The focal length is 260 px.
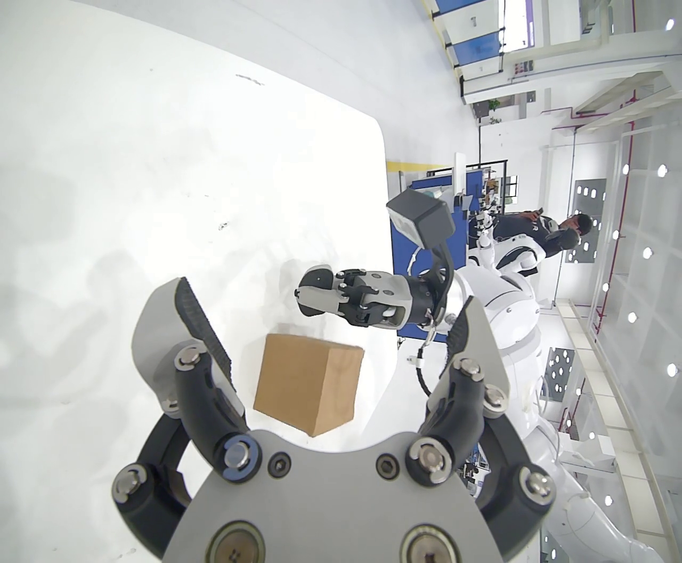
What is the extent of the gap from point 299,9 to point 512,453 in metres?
1.938

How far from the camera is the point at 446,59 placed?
4273 millimetres

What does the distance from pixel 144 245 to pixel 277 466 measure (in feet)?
0.586

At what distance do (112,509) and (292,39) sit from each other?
1779mm

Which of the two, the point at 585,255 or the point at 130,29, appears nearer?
the point at 130,29

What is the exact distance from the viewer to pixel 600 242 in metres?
5.533

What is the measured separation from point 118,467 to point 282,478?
0.625 feet

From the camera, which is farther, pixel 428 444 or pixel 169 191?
pixel 169 191

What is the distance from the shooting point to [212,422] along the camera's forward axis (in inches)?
2.51

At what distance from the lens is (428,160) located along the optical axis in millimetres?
3575

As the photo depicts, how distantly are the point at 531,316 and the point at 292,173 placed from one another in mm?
329

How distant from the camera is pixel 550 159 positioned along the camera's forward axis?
18.536 ft

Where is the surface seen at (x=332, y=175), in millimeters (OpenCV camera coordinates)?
(1, -166, 372)

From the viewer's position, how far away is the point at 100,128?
146 millimetres

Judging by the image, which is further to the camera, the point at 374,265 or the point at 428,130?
the point at 428,130

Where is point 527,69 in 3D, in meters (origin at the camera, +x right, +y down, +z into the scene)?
(3.694, -4.150, 4.409)

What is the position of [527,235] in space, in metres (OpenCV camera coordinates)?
(1.670, -0.452, 2.119)

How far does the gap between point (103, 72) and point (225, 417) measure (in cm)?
21.7

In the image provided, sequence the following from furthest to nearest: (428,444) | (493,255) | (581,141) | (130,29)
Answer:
1. (581,141)
2. (493,255)
3. (130,29)
4. (428,444)

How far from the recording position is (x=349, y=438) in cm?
47.0

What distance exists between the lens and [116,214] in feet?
0.519

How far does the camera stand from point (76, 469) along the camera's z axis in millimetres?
142

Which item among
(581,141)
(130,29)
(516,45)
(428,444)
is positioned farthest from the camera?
(581,141)
